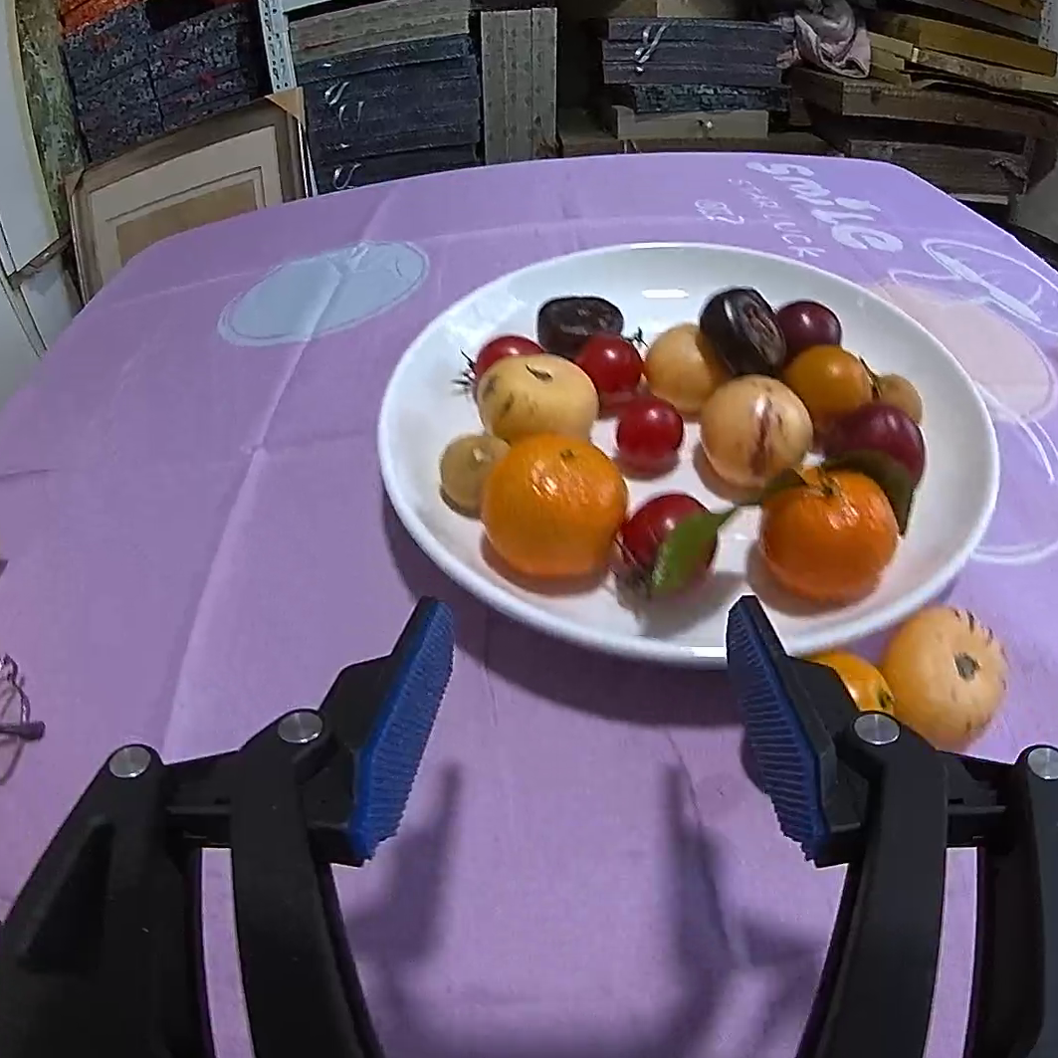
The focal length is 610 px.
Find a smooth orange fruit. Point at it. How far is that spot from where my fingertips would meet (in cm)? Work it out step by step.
Where the fingertips would meet: pixel (591, 613), depth ≈ 13.1 cm
Smooth orange fruit: pixel (551, 500), depth ≈ 18.5 cm
Forward = object depth − fingertip depth = 18.5 − 13.1 = 5.4 cm
Right of the fingertips ≈ -1.2 cm
Down from the fingertips ≈ -2.1 cm
Total distance = √(forward² + right² + down²) = √(5.4² + (-1.2)² + (-2.1)²) = 5.9 cm
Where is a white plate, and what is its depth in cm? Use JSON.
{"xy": [657, 285], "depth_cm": 33.7}
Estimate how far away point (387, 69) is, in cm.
105.5
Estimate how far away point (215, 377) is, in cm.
33.1
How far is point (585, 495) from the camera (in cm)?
18.8
